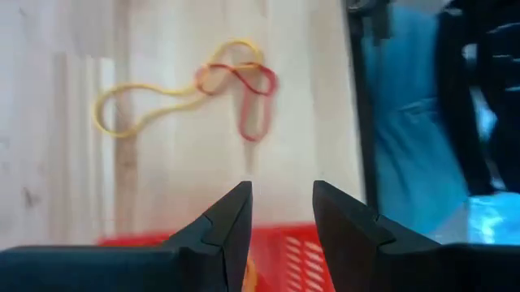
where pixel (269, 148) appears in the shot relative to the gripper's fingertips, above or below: Above.
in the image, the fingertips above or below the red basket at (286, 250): Above.
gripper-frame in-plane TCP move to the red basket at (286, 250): 1 cm to the right, then 10 cm down.
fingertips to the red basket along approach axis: 8 cm.
